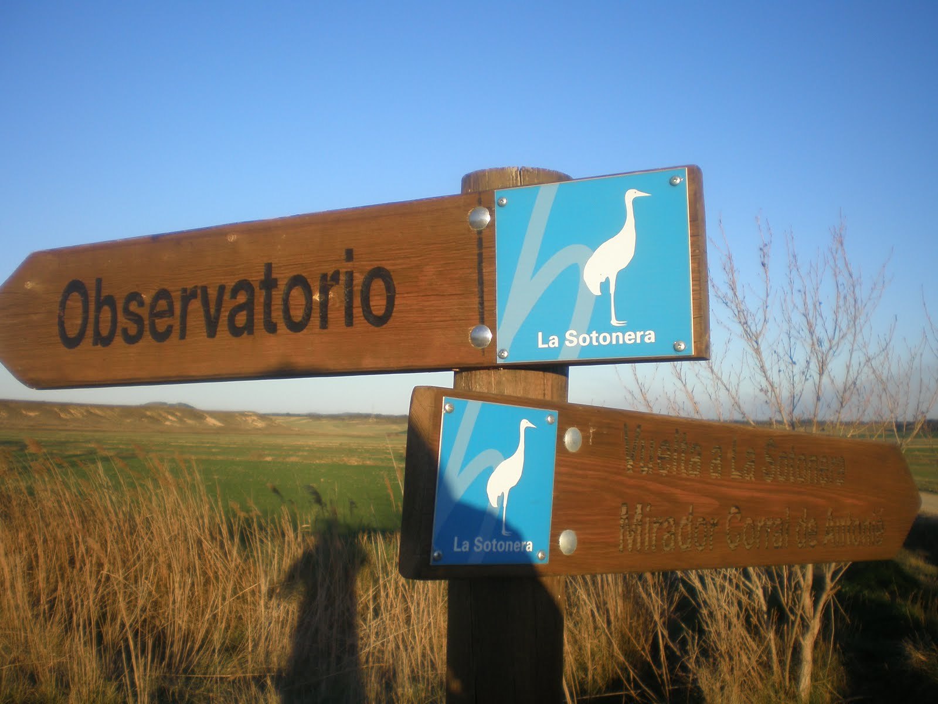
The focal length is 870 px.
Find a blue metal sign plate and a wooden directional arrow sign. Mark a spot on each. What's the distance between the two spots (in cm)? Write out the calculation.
Blue metal sign plate: at (595, 270), depth ~ 82.6 cm
Wooden directional arrow sign: at (636, 492), depth ~ 79.8 cm
Offset in the image plane ~ 21.0 cm
Depth offset = 82.6 - 79.8 = 2.8 cm
Straight-line distance = sqrt(offset in the image plane**2 + depth offset**2) = sqrt(21.0**2 + 2.8**2) = 21.2 cm
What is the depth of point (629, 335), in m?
0.812
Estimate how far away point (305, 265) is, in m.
0.940
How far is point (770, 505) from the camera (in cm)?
87.4
